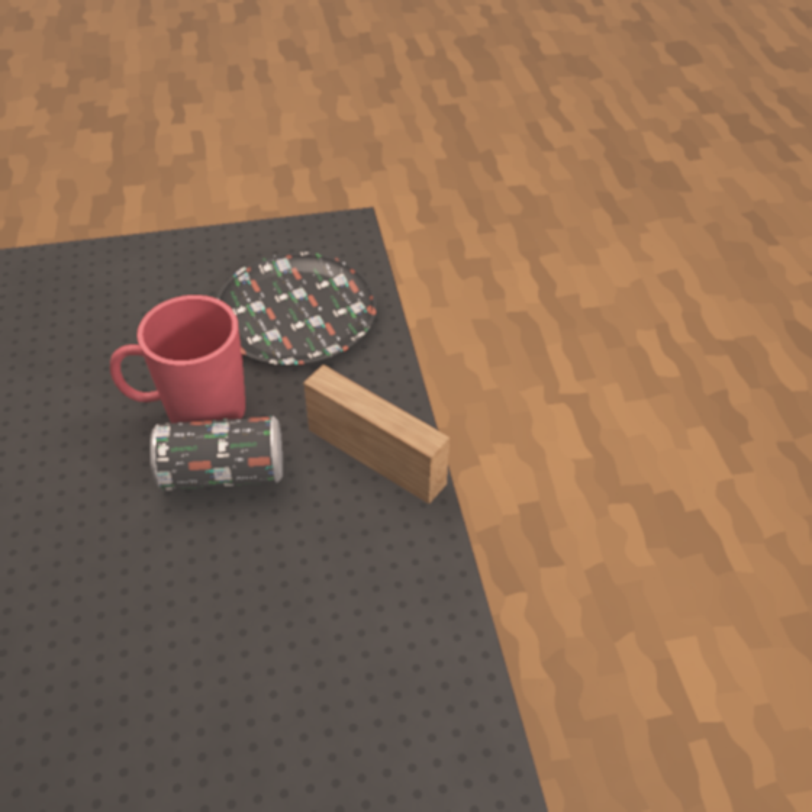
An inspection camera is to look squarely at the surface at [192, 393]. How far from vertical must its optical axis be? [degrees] 87 degrees
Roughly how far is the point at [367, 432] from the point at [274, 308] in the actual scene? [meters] 0.270 meters
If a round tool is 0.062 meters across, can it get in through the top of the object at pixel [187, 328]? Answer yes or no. Yes
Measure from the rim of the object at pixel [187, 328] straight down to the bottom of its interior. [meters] 0.114 meters
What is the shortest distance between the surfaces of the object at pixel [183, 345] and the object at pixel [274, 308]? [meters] 0.034 meters
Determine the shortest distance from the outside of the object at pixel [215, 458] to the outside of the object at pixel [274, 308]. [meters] 0.105 meters
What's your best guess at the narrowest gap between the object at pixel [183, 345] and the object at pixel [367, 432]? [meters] 0.071 meters
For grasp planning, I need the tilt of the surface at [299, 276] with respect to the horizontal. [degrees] 2 degrees
